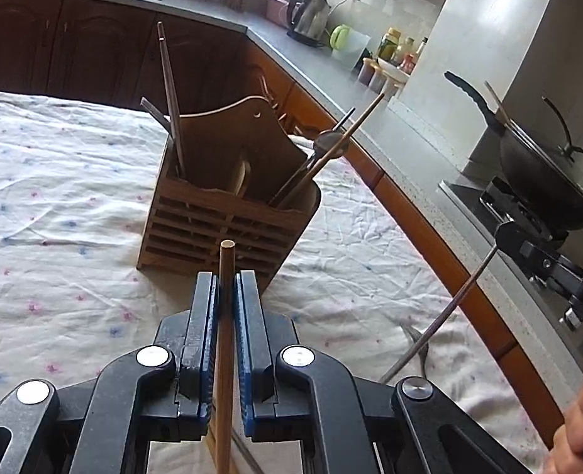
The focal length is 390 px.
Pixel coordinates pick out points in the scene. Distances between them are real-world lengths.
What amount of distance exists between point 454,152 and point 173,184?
3.005 feet

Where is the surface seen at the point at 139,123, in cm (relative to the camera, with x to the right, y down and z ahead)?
(-23.9, -17.7, 56.1)

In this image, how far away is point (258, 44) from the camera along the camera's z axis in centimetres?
127.4

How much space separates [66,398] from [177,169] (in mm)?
289

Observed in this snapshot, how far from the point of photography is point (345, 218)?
0.63 meters

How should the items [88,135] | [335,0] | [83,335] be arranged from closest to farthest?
[83,335] < [88,135] < [335,0]

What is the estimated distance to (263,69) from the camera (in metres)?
1.25

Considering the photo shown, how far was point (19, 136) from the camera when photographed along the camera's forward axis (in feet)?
1.37

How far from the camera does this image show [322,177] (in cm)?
70.7

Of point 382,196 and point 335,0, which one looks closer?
point 382,196

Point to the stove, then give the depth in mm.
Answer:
[507, 210], 814 mm

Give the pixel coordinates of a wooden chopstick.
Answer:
(223, 375)

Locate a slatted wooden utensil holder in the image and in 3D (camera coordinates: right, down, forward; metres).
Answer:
[234, 221], at (-0.052, -0.014, 0.353)

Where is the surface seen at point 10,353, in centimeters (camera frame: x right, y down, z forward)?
(-21.5, 10.2, 24.0)

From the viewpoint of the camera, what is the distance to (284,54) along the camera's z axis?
1.18 meters

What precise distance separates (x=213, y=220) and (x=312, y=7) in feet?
4.84

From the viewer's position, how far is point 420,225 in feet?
2.41

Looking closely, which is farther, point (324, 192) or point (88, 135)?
point (324, 192)

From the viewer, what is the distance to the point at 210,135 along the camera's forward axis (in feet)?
1.17

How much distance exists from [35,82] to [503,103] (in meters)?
1.56
